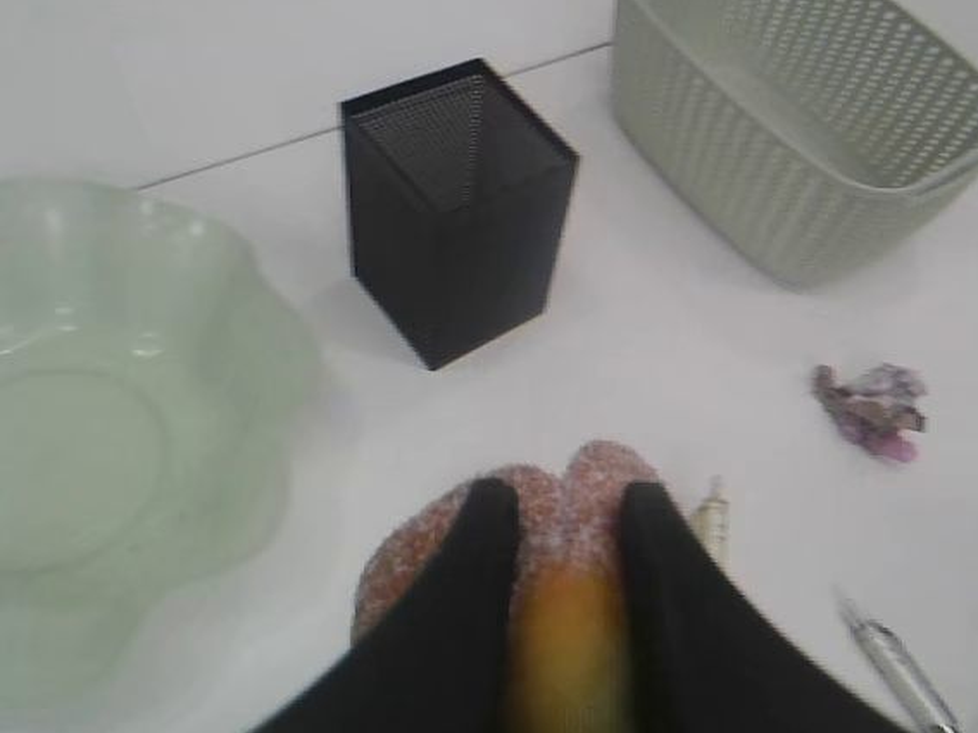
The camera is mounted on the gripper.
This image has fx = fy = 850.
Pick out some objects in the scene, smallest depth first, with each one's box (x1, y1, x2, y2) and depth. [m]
1. pink speckled object: [352, 442, 659, 643]; 0.103 m
2. green plastic bowl: [0, 179, 319, 704]; 0.372 m
3. purple crumpled object: [814, 364, 926, 462]; 0.404 m
4. black mesh pen holder: [342, 60, 578, 369]; 0.412 m

